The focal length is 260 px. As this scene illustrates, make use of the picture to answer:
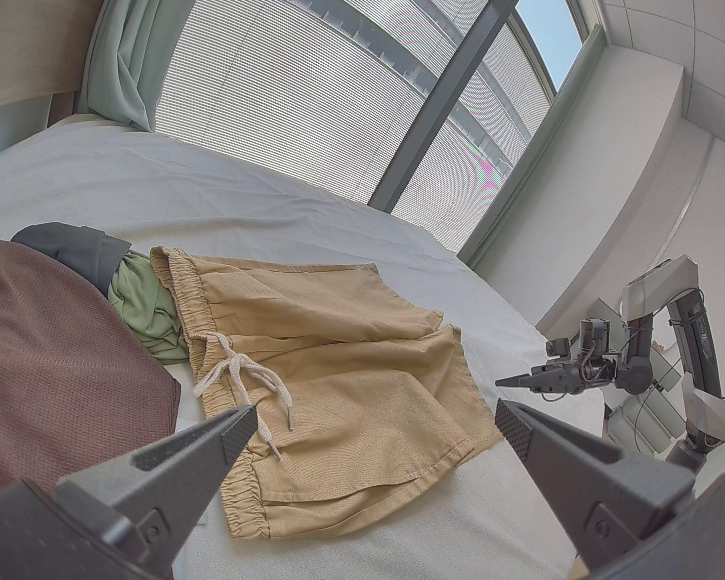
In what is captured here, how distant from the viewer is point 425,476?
229mm

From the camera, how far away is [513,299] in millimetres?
1899

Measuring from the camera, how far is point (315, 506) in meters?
0.17

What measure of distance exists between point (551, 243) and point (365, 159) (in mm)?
1555

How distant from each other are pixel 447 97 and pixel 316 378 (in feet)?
5.22

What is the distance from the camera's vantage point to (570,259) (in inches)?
62.95

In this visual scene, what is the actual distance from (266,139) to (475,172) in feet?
4.75

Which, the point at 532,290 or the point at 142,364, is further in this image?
the point at 532,290

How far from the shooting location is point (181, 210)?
41.6cm

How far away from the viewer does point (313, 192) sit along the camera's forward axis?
1.04 meters

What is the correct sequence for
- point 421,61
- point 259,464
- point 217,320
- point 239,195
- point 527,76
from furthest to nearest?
point 527,76 > point 421,61 > point 239,195 > point 217,320 > point 259,464

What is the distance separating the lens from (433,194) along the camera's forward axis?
64.45 inches

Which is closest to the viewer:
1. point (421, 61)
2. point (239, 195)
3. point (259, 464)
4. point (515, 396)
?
point (259, 464)

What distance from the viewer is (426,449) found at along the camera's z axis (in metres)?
0.26

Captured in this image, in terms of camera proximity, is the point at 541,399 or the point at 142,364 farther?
the point at 541,399

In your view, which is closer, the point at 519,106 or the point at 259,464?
the point at 259,464

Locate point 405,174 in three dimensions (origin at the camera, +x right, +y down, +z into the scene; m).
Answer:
(0.249, -0.684, 1.412)

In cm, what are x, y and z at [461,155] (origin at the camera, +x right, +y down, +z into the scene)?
(66.5, -90.3, 152.2)

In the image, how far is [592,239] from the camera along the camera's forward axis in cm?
147.4

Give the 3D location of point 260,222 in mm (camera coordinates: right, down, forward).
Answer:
(-230, -151, 543)

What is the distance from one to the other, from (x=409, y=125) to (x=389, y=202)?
1.604 ft

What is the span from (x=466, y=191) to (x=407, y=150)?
64.4 centimetres

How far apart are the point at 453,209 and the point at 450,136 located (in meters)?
0.57
